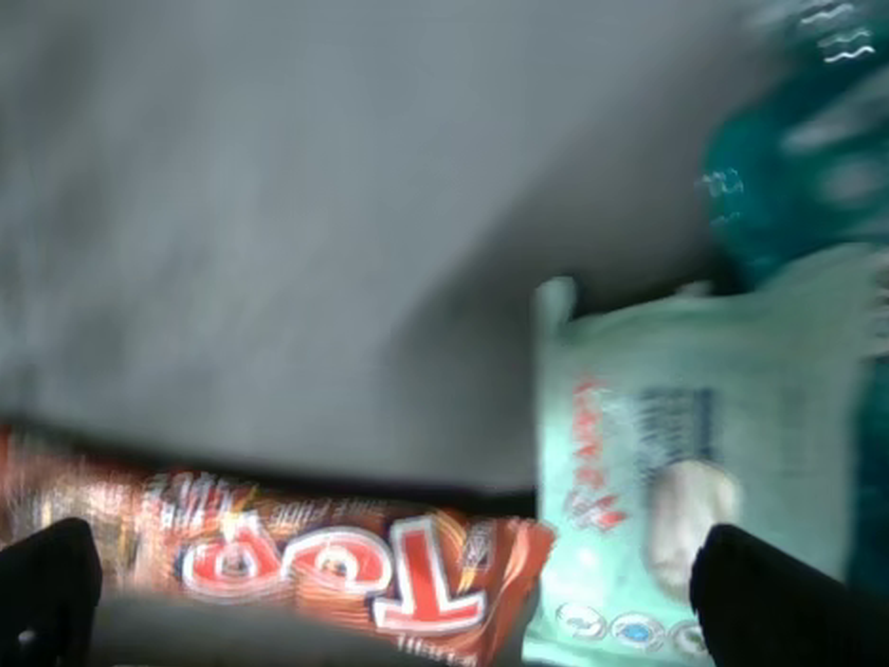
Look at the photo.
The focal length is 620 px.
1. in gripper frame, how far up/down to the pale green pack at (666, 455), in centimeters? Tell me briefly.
Go 2.1 cm down.
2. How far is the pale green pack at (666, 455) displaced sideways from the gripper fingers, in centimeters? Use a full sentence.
The left/right displacement of the pale green pack at (666, 455) relative to the tool tip is 6.9 cm right.
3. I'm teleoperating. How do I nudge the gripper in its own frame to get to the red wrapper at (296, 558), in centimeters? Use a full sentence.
The gripper should go 2.9 cm left, 6.7 cm down and 6.6 cm forward.
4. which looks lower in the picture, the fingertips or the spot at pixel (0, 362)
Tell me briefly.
In the picture, the fingertips appear lower than the spot at pixel (0, 362).
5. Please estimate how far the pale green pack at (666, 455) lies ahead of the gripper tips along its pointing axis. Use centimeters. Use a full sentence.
The approach depth from the fingertips to the pale green pack at (666, 455) is about 5.5 cm.
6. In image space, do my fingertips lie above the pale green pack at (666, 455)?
No.
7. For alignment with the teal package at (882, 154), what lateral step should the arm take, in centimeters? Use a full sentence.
The left-right offset of the teal package at (882, 154) with respect to the end effector is 10.3 cm right.
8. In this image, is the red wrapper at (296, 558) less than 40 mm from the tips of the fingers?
no
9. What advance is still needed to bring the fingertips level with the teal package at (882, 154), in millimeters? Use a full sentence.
Looking down the gripper's axis, the fingertips are behind the teal package at (882, 154) by 62 mm.
